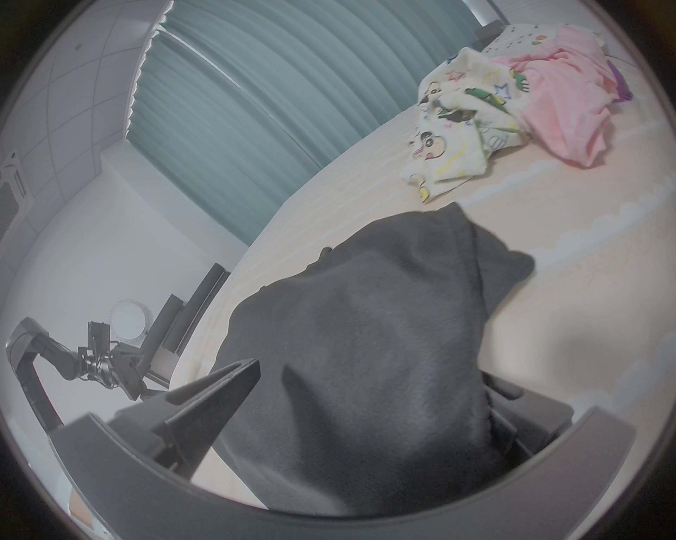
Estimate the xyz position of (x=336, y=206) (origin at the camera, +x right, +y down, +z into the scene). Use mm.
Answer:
(-2, -125, 343)

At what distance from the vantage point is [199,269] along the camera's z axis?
1.93m

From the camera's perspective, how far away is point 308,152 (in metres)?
1.38

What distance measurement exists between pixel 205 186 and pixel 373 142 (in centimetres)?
215.1

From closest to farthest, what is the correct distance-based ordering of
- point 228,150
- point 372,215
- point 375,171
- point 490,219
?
point 490,219 < point 372,215 < point 375,171 < point 228,150

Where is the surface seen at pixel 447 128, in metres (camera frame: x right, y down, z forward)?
(0.110, -0.141, 0.135)

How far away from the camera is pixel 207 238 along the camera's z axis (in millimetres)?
2028

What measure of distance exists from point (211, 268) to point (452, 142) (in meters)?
2.52

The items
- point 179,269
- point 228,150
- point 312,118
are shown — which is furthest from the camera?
point 179,269

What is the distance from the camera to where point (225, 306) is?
49.0 centimetres

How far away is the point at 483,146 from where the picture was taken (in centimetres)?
11.4

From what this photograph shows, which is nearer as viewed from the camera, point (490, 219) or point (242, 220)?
point (490, 219)

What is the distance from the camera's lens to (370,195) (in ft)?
0.86

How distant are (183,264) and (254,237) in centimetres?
96.4

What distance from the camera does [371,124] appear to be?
3.719ft

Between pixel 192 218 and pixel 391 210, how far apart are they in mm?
2659

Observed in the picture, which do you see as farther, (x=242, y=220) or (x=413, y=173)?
(x=242, y=220)

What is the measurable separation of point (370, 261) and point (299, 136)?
1.65 meters

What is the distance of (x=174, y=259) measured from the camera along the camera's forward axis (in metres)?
1.73

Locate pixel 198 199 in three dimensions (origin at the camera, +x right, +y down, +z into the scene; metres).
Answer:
(-1.812, -0.935, 1.933)

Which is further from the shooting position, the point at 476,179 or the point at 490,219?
the point at 476,179

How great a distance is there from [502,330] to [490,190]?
11.2cm

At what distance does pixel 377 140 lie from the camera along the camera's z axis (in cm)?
56.9
